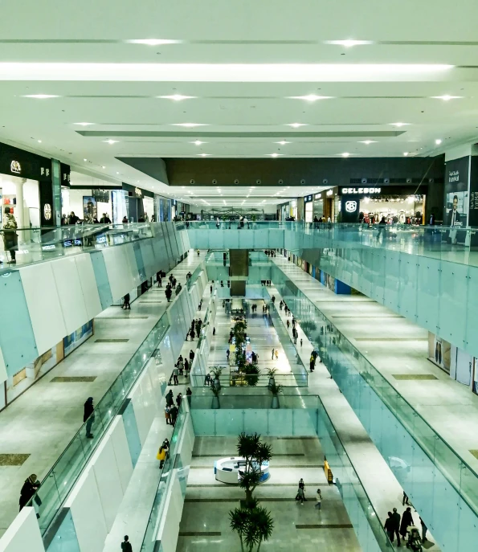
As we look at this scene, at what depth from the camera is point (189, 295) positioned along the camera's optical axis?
26391mm

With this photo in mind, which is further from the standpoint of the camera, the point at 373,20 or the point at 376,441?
the point at 376,441

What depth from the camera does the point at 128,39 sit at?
7.55 metres

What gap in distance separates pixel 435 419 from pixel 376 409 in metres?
1.54

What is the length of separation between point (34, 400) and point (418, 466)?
403 inches

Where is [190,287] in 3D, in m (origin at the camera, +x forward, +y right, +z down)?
(27.03, -2.62, 0.61)

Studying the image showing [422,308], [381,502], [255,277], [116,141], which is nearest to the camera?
[422,308]

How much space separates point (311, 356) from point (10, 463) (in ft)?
59.9

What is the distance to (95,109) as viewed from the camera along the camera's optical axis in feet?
40.0

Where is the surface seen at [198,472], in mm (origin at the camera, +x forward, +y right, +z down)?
(20375, -1681, 8073)

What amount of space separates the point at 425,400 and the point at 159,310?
1576cm

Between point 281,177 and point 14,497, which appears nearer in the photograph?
point 14,497

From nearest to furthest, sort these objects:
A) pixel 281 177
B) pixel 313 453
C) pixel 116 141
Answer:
1. pixel 116 141
2. pixel 313 453
3. pixel 281 177

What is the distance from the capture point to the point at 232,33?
23.8 ft

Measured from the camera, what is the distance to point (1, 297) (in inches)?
278

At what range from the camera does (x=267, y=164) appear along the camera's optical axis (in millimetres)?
28766

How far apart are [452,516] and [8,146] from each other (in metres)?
16.9

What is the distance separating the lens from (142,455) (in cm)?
1805

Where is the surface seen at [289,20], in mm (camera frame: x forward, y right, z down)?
(6793, 692, -3494)

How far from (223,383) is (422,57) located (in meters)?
14.3

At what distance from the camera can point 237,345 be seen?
3178cm

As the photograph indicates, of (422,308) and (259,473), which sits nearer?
(422,308)

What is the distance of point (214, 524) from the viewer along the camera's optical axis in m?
16.7
